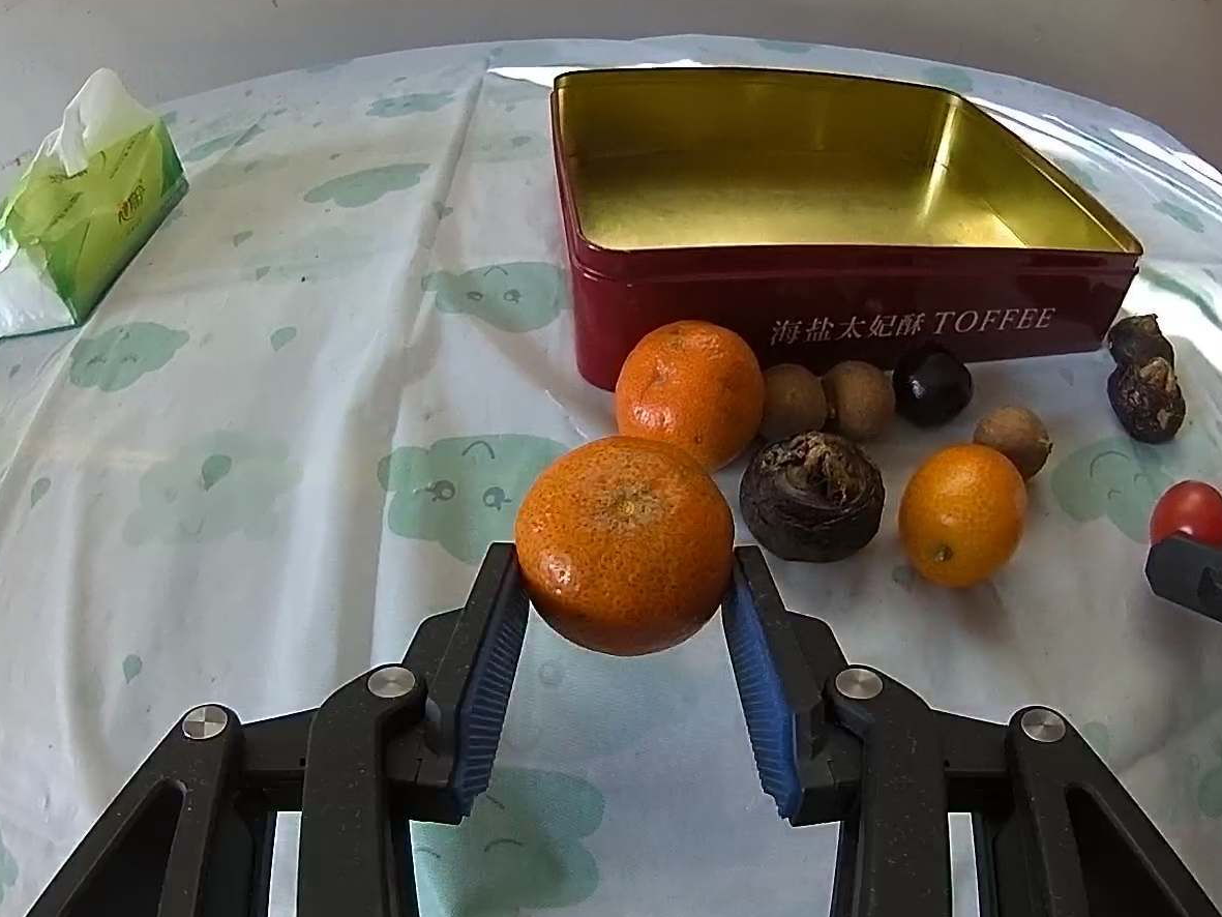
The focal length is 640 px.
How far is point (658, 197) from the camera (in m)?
0.291
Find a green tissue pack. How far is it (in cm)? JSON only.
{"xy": [103, 178], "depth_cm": 24.3}
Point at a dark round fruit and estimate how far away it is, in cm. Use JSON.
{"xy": [811, 496], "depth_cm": 14.8}
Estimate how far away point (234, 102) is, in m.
0.435
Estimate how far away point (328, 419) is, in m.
0.190
